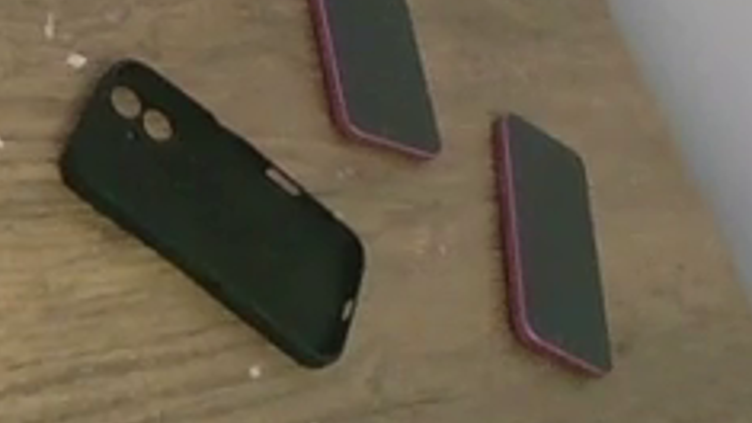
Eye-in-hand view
Is the pink-edged phone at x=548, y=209 closest to the left or right edge of the photo?
[a] left
[b] right
[b] right
If the pink-edged phone swapped spots with whatever lies at the centre of the frame, would the pink-edged phone head right or left?
[a] right
[b] left
[b] left
